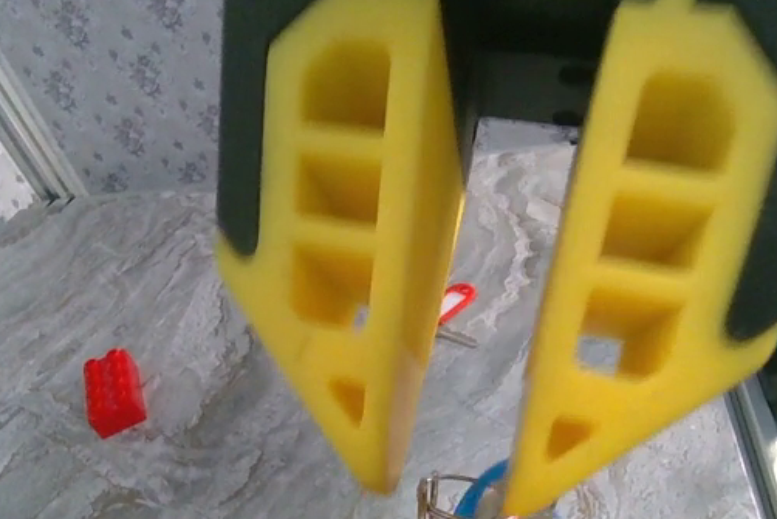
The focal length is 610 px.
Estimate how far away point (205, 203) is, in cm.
63.3
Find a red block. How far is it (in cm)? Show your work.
Pixel: (113, 389)
Edge pixels: (85, 398), (141, 388)
Size in pixels = sqrt((141 - 85)**2 + (398 - 388)**2) = 57 px
Actual size ~ 3.6 cm
Depth = focal length * actual size / size in pixels = 610 * 3.6 / 57 = 38.5 cm
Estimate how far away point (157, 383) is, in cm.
43.6
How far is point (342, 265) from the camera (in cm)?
8.0
